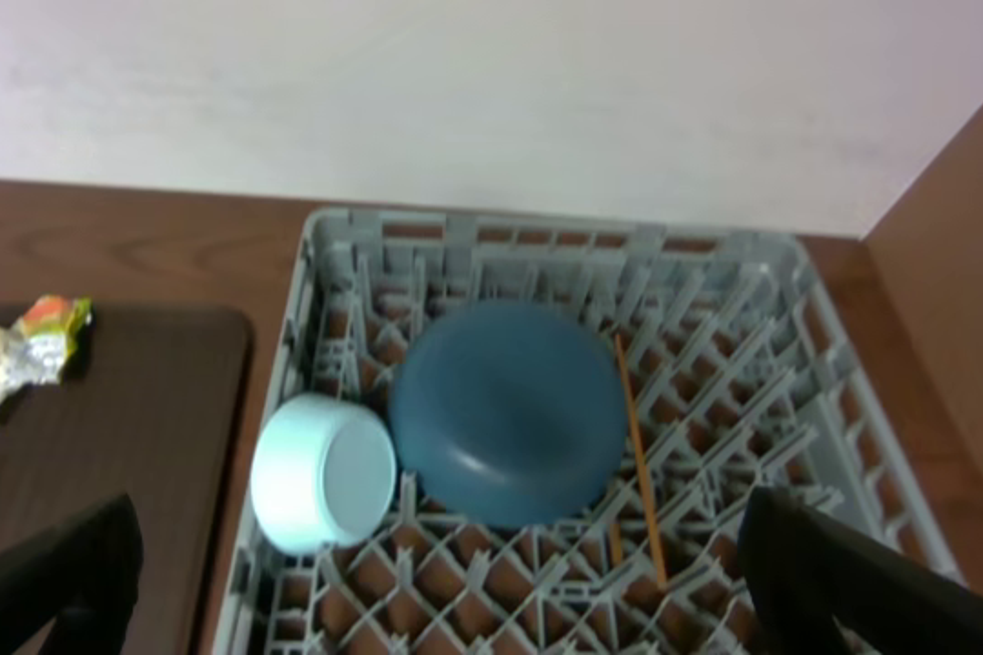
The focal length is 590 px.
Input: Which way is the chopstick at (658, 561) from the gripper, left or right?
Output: right
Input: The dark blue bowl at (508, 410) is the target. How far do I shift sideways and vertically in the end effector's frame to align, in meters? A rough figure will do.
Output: 0.05 meters to the right; 0.17 meters down
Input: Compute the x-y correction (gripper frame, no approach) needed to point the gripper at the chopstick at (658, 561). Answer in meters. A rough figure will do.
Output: 0.17 meters to the right; 0.29 meters down
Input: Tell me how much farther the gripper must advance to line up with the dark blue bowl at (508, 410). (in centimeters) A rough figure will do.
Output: 31 centimeters
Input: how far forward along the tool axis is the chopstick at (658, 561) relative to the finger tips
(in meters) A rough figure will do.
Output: 0.27 meters
